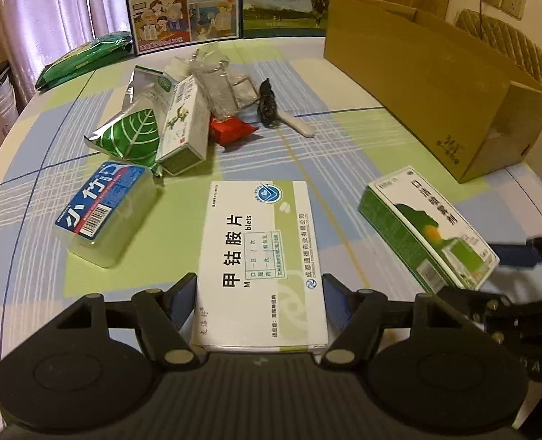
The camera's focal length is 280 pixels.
1. Is the camera more than 0.2 meters away from the bench at <336, 153>? Reply YES or NO.
YES
2. Report the point-to-point distance between the point at <457, 260> and the bench at <336, 153>.
Roughly 0.160 meters
3. The point at <383, 208> or the point at <241, 162>: which one is nearer the camera?
The point at <383, 208>
4. Give the depth of the point at <127, 240> relative to the camera.
Roughly 0.192 meters
5. Where along the depth axis is the point at <412, 311>, counting from the camera?
Roughly 0.083 meters
6. From the camera, how far is the point at <457, 260>?
Roughly 0.155 meters
